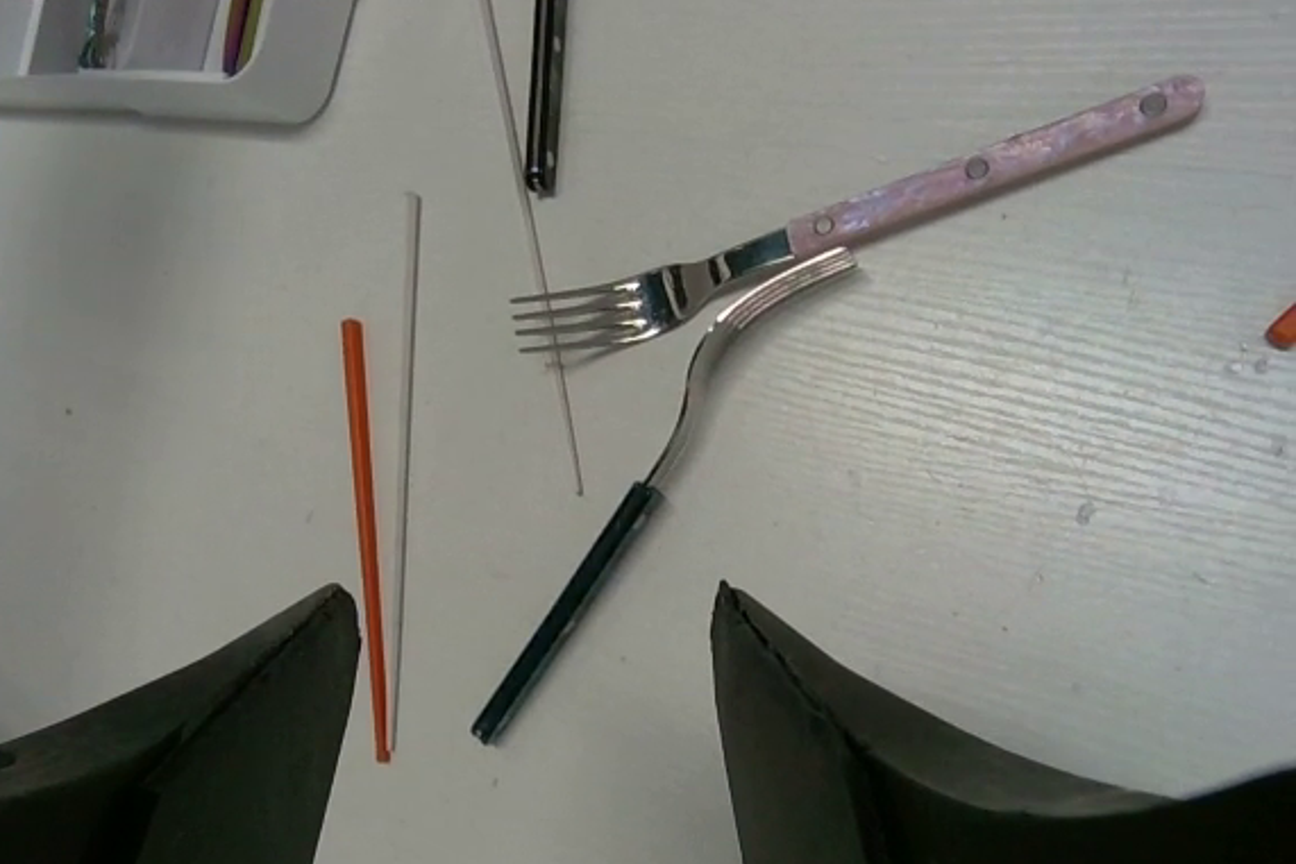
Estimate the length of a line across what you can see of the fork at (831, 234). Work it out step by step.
Real size ~ 22.1 cm
Edges: (523, 338), (1194, 114)
Apparent size = sqrt((1194 - 523)**2 + (338 - 114)**2) = 707 px
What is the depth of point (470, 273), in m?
0.361
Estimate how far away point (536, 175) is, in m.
0.340
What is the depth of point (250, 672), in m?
0.102
